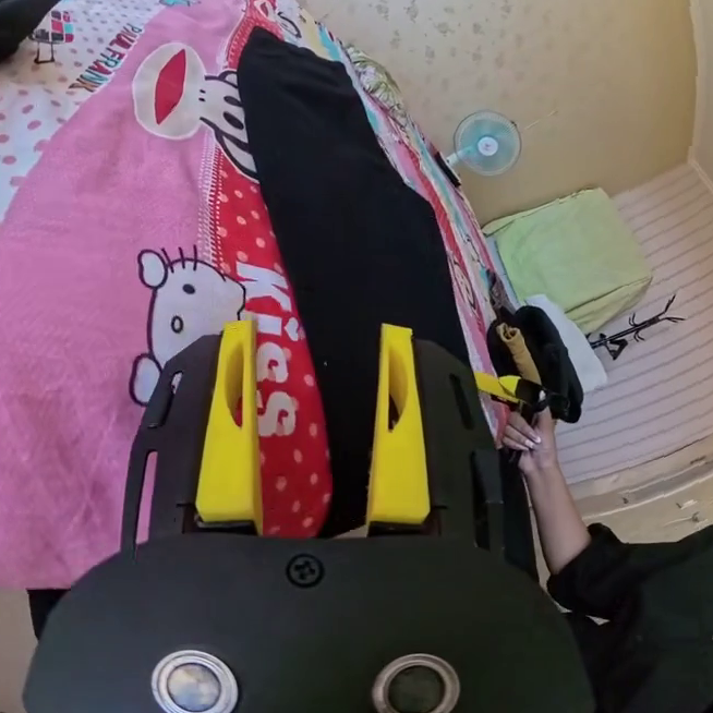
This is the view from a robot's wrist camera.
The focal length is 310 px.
Question: From the camera's point of view, which is nearer: point (104, 307) or point (47, 363)?
Answer: Point (47, 363)

Question: From where this photo was taken, how far away is the cartoon-print bedspread at (64, 233)? Use cm. No need to be exact. Don't use digits. Not visible? Then just say null.
Answer: Eleven centimetres

Question: How far does the camera sit from the fan at (484, 144)? Use cm. No need to be exact. Don't use digits. Not visible? Then just say null.
Answer: One hundred sixty centimetres

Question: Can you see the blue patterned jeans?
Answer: No

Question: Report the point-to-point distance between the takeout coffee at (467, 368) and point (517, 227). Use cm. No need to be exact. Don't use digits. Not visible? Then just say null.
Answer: null

Question: Tell me how far it is between point (345, 407) and point (213, 180). Use cm. No need to be exact. Don't use digits.
Answer: Twenty-three centimetres

